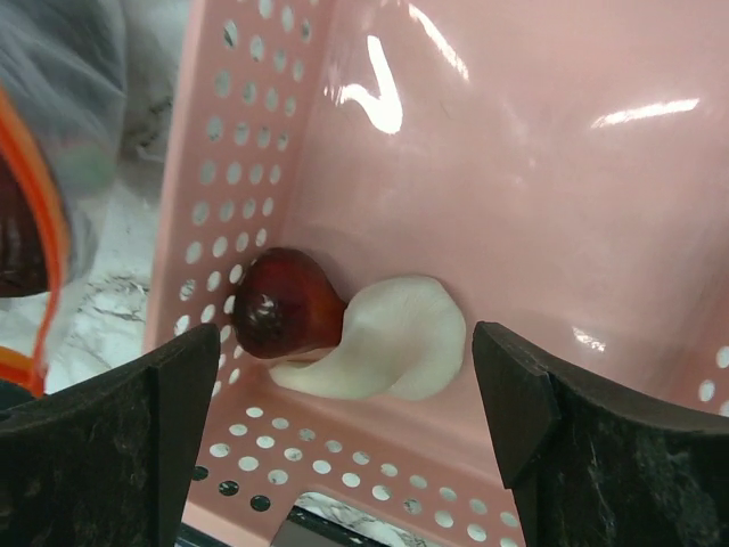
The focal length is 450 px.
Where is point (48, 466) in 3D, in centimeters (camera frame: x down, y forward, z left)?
(2.9, 6.7, 4.8)

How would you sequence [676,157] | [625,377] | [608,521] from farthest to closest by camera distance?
[625,377]
[676,157]
[608,521]

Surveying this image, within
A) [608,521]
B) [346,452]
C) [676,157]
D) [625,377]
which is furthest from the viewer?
[346,452]

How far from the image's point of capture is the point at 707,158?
6.74 inches

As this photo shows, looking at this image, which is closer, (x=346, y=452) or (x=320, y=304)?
(x=320, y=304)

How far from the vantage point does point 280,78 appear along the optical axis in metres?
0.179

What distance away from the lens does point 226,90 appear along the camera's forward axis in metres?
0.152

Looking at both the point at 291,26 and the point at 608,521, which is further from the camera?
the point at 291,26

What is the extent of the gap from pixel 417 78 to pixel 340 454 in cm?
17.6

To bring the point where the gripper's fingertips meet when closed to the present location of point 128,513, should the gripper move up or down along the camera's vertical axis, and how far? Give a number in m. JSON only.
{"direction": "down", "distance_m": 0.029}

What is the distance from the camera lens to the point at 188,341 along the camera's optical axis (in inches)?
4.87

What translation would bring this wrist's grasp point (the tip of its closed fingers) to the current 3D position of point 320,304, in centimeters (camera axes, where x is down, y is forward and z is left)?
(-0.5, 4.8, 1.3)

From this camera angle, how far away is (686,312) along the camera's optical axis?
0.184m

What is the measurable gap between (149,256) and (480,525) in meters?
0.219

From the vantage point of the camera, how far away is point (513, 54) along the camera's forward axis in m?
0.182

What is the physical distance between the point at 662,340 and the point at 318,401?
164 millimetres

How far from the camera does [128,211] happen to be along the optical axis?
25.1 cm

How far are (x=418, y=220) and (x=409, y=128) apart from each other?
41 mm

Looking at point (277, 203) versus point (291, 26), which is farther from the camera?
point (277, 203)

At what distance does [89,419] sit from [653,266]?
200 mm

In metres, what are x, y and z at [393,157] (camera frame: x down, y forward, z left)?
(-0.053, 0.203, -0.012)

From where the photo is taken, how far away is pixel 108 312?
270mm

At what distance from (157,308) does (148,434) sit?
68 millimetres

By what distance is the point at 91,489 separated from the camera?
0.077 metres

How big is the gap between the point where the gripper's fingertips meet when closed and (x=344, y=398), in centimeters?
6.6

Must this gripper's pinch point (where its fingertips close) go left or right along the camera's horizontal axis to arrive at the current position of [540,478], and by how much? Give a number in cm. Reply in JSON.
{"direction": "right", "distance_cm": 4.4}

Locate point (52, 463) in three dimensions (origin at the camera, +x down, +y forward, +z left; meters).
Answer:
(0.029, 0.068, 0.048)
